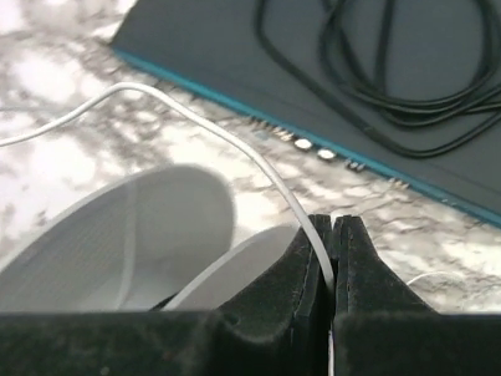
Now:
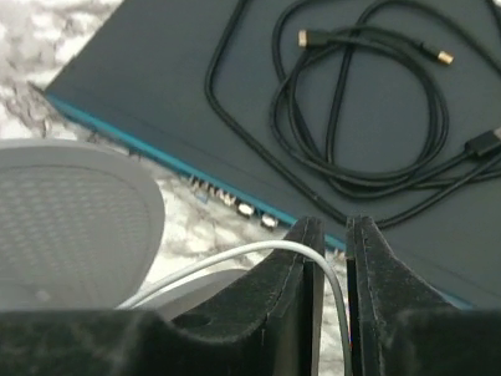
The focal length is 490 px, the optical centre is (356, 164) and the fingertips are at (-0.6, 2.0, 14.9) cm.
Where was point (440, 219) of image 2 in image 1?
[497, 143]
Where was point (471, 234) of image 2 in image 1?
out of view
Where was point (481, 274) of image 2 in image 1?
out of view
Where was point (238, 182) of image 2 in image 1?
[293, 118]
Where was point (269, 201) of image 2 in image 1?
[324, 135]
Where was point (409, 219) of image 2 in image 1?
[464, 145]
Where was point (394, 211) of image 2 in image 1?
[448, 137]
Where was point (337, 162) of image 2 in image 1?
[388, 91]
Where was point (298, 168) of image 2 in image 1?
[350, 101]
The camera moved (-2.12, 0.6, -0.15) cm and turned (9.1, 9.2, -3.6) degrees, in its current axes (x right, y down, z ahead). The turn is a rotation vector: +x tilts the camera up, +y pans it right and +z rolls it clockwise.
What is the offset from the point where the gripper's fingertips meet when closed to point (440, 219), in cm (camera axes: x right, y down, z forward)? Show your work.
Same point in image 1: (497, 143)
Lens distortion: small
Corrected for the turn = (497, 143) rotated by (-9.1, -9.2, 3.6) degrees = (414, 227)
Disparity in x = 414 − 440 = -26 px
Pixels from centre = 414 − 356 = 58 px
Depth = (focal length × move right − pixels from centre × move ahead) / disparity = (490 × (-2.12) − 58 × (-0.15)) / (-26) = (-1038.8 − (-8.7)) / (-26) = -1030.1 / (-26) = 39.6 cm
Right of the camera = (x − centre x) × depth / focal length = (440 − 356) × 39.6 / 490 = 6.8 cm
Down from the camera = (y − centre y) × depth / focal length = (219 − 164) × 39.6 / 490 = 4.4 cm
Offset = (right, down, depth) − fingertips = (6.8, 4.4, 39.6) − (-0.6, 2.0, 14.9) = (7.4, 2.4, 24.7) cm
Between the fingers? no
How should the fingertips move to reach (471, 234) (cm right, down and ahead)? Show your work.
Same point in image 1: out of view, so can't triangulate
Estimated depth ≈ 39.7 cm
Right of the camera = (x − centre x) × depth / focal length = (471 − 356) × 39.7 / 490 = 9.3 cm
Down from the camera = (y − centre y) × depth / focal length = (234 − 164) × 39.7 / 490 = 5.7 cm
Offset = (right, down, depth) − fingertips = (9.3, 5.7, 39.7) − (-0.6, 2.0, 14.9) = (9.9, 3.7, 24.8) cm
Between the fingers? no
